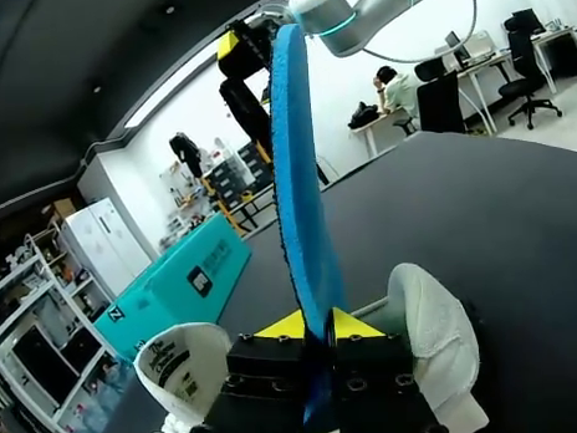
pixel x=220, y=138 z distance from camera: 11 feet
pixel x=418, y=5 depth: 7 feet
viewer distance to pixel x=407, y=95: 7 feet
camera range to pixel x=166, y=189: 12 feet
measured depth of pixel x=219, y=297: 2 feet
